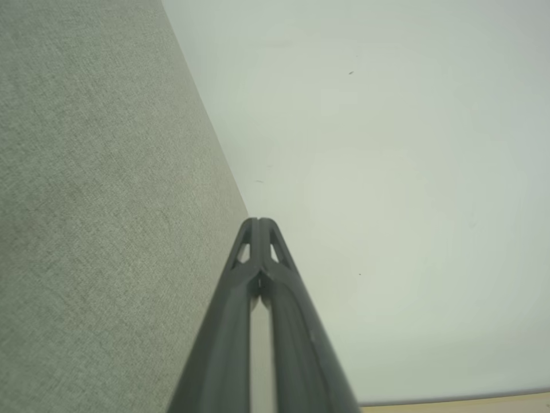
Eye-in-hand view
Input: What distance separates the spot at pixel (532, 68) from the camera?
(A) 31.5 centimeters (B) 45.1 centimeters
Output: (B) 45.1 centimeters
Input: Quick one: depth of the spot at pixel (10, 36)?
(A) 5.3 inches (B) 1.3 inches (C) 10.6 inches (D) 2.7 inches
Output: (A) 5.3 inches
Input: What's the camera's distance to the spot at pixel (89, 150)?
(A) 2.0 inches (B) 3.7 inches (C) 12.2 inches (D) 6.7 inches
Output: (D) 6.7 inches
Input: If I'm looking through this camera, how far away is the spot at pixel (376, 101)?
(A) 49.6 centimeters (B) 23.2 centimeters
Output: (A) 49.6 centimeters
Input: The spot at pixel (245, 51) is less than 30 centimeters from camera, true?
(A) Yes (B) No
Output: (B) No
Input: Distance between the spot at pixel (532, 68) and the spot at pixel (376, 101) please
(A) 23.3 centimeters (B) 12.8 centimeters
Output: (A) 23.3 centimeters
